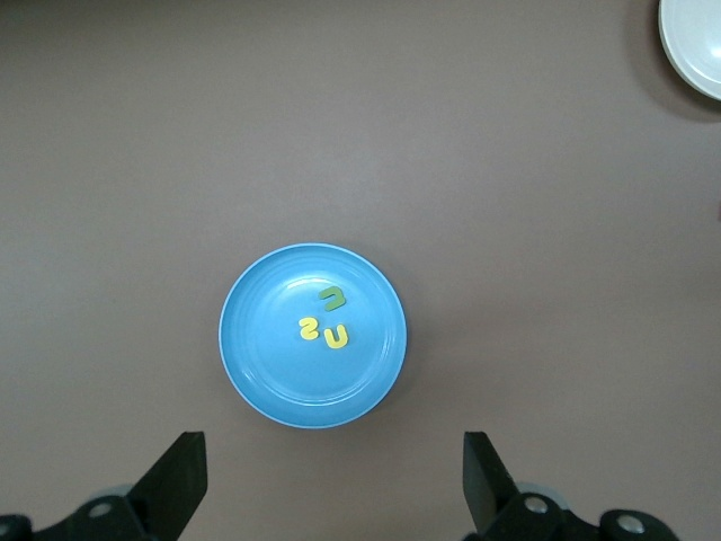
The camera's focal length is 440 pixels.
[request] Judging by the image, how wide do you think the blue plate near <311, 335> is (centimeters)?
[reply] 20 cm
